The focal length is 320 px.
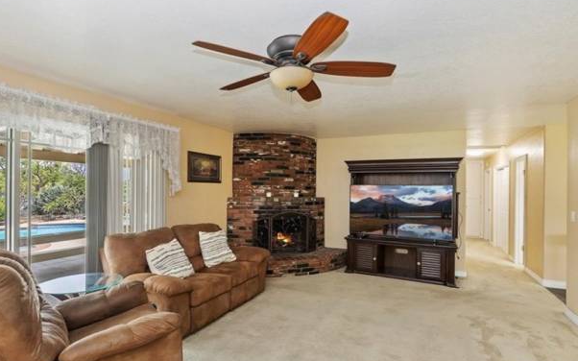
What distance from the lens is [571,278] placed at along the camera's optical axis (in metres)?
3.74

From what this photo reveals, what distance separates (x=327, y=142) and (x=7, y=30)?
494 cm

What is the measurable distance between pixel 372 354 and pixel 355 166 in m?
3.39

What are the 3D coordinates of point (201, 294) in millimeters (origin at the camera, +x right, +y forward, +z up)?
(-856, 3047, -1105)

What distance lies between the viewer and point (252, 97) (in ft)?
11.7

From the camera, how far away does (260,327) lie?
314 cm

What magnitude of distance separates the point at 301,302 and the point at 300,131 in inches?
111

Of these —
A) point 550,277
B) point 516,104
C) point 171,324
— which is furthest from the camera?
point 550,277

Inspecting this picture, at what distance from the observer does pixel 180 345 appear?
1911mm

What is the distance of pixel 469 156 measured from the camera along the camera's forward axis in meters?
8.59

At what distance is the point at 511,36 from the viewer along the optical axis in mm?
2264

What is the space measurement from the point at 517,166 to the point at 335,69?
241 inches

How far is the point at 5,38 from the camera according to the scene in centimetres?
216

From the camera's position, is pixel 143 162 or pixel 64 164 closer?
pixel 64 164

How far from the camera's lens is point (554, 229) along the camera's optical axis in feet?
16.4

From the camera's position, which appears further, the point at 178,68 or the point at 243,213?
the point at 243,213

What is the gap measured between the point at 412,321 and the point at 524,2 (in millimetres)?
2912

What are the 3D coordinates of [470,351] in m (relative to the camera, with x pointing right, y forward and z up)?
(1.54, 2.80, -1.47)

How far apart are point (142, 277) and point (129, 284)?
486 millimetres

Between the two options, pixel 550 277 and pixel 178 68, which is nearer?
pixel 178 68

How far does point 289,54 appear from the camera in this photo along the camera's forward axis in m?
1.98

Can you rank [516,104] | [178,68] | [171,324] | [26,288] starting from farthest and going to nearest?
[516,104], [178,68], [171,324], [26,288]

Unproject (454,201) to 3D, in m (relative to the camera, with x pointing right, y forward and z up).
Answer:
(2.49, 5.06, -0.33)
